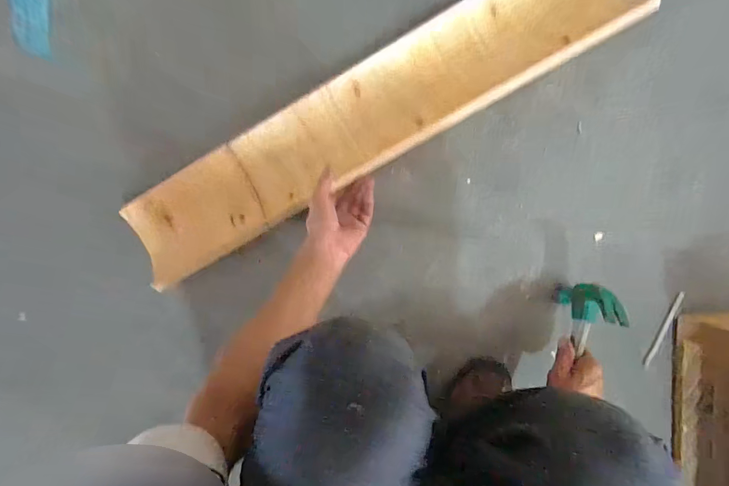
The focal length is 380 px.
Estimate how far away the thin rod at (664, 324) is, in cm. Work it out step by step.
Endpoints: (683, 291), (644, 368)
Physical size ≈ 13.3 cm
Size in the image = √((683 − 644)² + (368 − 291)²) = 86 px
Distance from the camera = focal length × physical size ÷ size in the image = 380 × 13.3 ÷ 86 = 58.8 cm
